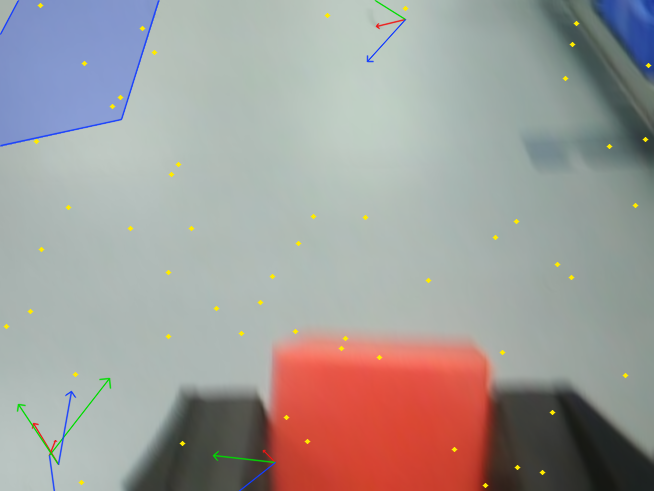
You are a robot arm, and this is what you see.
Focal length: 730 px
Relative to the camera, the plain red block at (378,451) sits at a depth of 10.5 cm.
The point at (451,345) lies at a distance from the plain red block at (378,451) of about 2.4 cm.
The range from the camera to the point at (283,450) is 10.7 cm.
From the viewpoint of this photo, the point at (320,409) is 10.6 cm away.
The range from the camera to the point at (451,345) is 12.0 cm.
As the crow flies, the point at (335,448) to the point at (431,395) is 1.6 cm.
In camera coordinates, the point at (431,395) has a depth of 10.4 cm.
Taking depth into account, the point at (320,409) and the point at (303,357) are 0.8 cm apart.
